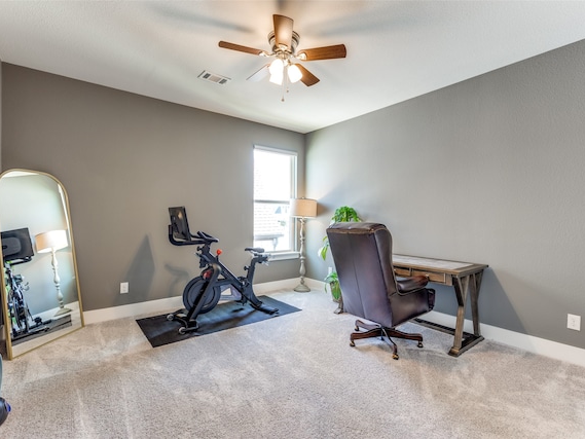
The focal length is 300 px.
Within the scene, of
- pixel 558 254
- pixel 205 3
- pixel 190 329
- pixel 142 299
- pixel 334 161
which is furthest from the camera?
pixel 334 161

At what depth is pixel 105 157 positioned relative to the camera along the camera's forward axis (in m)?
3.39

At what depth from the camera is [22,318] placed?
2611mm

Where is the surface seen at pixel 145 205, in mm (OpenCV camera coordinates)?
(-1761, -172, 3645)

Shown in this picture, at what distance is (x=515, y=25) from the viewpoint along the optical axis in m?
2.23

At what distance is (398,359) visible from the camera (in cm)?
250

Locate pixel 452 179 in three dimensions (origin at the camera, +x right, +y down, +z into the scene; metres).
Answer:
(1.73, -0.43, 3.25)

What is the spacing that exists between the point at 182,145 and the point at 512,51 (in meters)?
3.59

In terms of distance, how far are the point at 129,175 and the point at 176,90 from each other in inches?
43.9

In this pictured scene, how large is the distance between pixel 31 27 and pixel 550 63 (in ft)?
13.8

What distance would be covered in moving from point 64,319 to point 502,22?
4.53 m

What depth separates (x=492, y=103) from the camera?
9.59 ft

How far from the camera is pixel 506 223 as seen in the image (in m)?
2.84

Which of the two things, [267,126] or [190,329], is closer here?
[190,329]

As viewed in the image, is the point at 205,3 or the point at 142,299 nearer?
the point at 205,3

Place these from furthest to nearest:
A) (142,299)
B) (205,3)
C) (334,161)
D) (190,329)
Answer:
(334,161) → (142,299) → (190,329) → (205,3)

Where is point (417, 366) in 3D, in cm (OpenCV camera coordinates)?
(99, 116, 239)

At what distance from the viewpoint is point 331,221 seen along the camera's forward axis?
15.1 ft

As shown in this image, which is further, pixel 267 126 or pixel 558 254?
pixel 267 126

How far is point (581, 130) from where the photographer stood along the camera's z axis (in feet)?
8.01

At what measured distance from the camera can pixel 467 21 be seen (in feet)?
7.17

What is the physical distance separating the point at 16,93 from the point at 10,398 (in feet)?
8.80

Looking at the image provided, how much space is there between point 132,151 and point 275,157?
2104 millimetres
